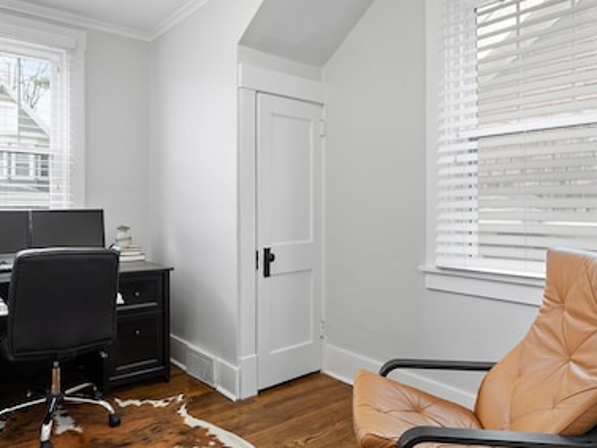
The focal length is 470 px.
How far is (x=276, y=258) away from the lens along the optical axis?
3144 millimetres

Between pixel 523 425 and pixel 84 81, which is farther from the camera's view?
pixel 84 81

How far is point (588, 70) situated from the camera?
218 centimetres

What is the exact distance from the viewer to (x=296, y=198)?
3258 mm

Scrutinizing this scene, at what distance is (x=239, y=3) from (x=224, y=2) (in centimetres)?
20

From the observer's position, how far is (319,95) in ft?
10.8

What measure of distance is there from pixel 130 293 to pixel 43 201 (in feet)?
3.48

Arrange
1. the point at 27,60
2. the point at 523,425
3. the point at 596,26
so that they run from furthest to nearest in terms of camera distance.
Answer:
the point at 27,60, the point at 596,26, the point at 523,425

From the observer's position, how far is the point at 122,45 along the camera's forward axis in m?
3.66

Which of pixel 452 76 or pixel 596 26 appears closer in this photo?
pixel 596 26

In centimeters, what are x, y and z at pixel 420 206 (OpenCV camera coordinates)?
(70, -11, 280)

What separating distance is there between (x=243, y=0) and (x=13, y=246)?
217cm

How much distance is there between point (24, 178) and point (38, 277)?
143cm

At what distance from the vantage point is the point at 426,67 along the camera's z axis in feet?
8.93

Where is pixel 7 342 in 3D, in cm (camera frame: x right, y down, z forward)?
(-145, 59, 224)

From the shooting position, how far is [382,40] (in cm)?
295

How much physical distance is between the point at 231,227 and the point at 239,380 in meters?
0.96

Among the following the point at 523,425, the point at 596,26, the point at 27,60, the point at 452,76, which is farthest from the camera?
the point at 27,60

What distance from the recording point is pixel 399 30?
9.39ft

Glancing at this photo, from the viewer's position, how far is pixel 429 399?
2.14m

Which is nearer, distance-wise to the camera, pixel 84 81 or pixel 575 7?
pixel 575 7

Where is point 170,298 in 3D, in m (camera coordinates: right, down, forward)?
(-0.97, 0.55, 3.48)

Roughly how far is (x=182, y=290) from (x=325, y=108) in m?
1.71
